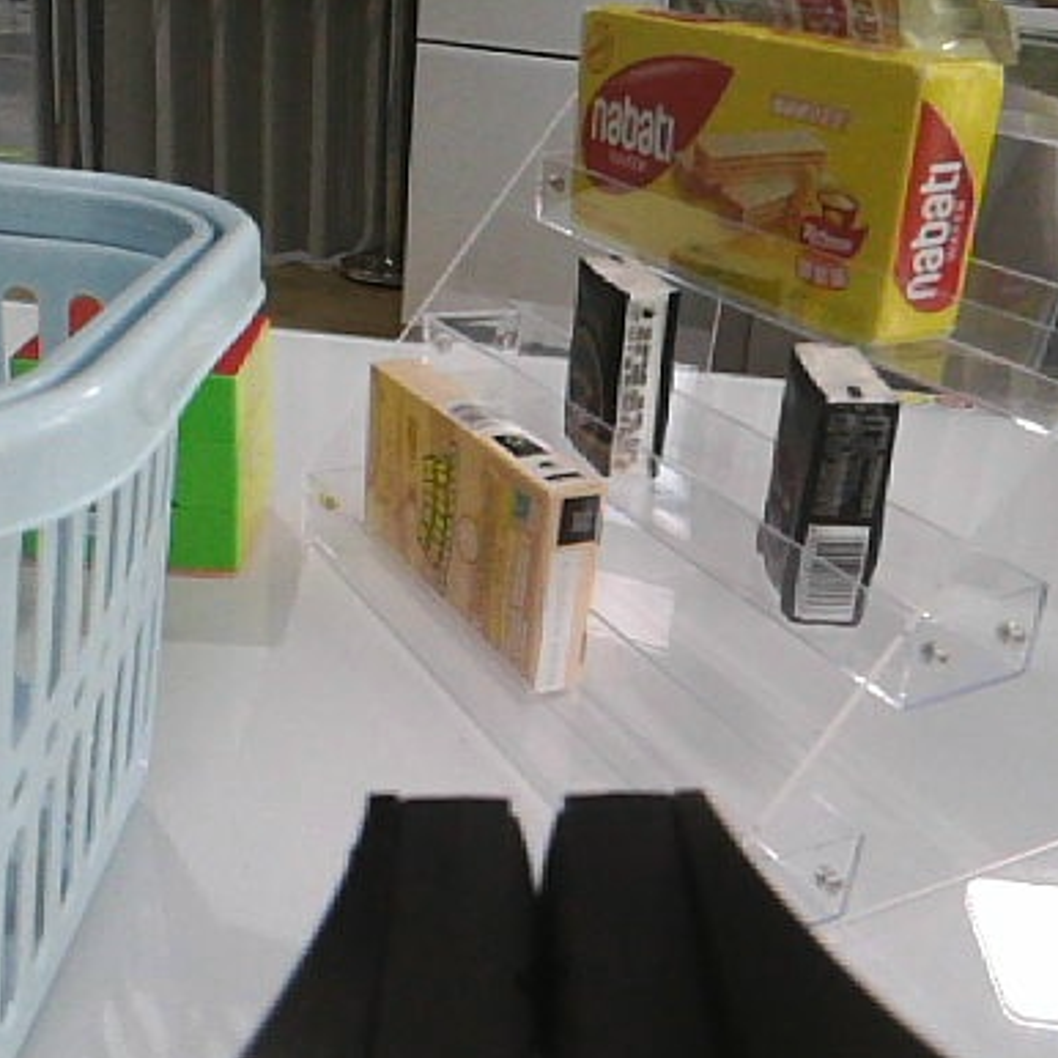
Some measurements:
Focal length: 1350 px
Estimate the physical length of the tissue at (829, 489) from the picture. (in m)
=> 0.084 m
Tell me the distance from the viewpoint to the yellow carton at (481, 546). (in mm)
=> 515 mm
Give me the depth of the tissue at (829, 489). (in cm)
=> 39.5 cm
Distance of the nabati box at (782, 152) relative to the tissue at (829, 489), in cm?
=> 14.2 cm
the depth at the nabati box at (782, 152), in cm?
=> 47.2 cm
